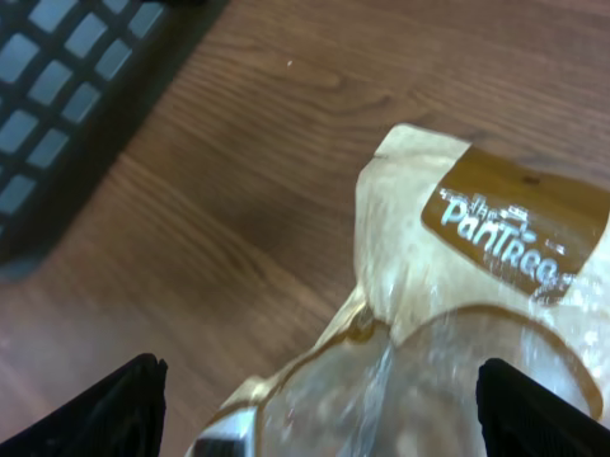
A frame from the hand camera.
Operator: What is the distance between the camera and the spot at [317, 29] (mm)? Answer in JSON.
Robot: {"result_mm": 296}
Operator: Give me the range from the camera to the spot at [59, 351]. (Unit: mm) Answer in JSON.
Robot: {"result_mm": 294}
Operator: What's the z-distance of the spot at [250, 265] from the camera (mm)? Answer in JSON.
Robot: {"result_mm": 254}
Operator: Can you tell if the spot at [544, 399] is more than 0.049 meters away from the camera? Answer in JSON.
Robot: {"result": true}
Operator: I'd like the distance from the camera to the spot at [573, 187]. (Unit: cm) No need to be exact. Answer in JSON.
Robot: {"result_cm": 18}
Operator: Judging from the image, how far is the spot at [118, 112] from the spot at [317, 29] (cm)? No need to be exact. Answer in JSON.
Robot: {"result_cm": 16}
